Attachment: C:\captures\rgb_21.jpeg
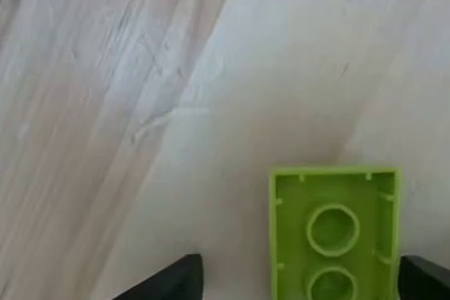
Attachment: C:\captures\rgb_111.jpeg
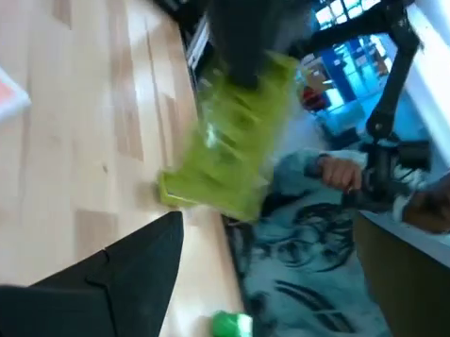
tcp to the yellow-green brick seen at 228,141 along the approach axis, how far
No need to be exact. around 0.02 metres
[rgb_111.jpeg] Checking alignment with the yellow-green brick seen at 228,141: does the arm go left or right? left
